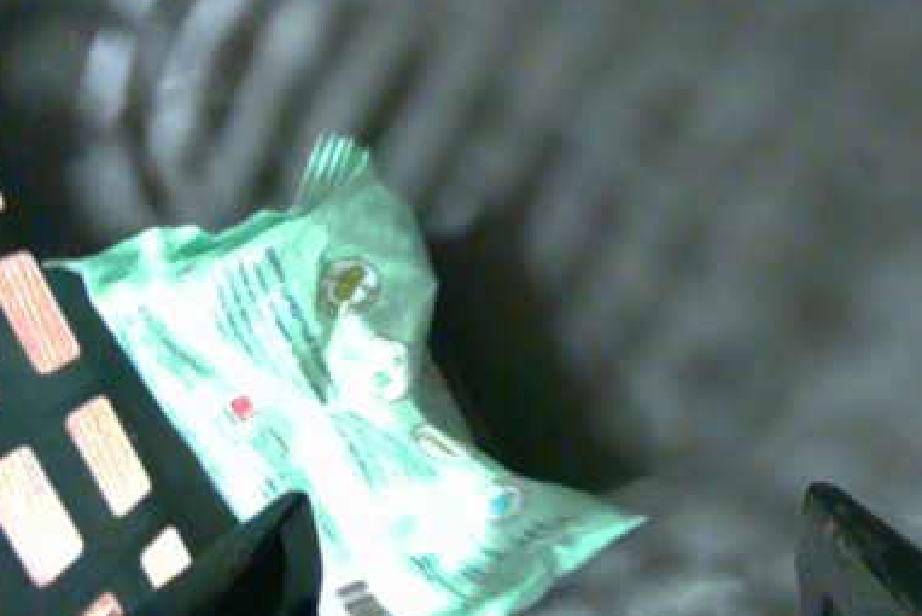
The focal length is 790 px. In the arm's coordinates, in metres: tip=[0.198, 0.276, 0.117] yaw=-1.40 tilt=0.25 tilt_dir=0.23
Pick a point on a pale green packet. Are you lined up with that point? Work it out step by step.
Pale green packet: pixel (264, 315)
Where the gripper would land: (566, 313)
Offset right in the image ≈ -0.058 m
Offset up in the image ≈ 0.010 m
Image right, in the arm's axes = (cos(yaw), sin(yaw)) = (cos(-1.40), sin(-1.40)) = (0.170, -0.985)
Image up, in the arm's axes = (-sin(yaw), cos(yaw)) = (0.985, 0.170)
Move = offset right × image right + offset up × image up = -0.058 × (0.170, -0.985) + 0.010 × (0.985, 0.170) = (0.000, 0.059) m
Goal = tip + move = (0.198, 0.276) + (0.000, 0.059) = (0.198, 0.335) m
Length of the move = √(0.000² + 0.059²) = 0.059 m
Lined up (within 0.02 m)? 0.059 ≥ 0.02, so no
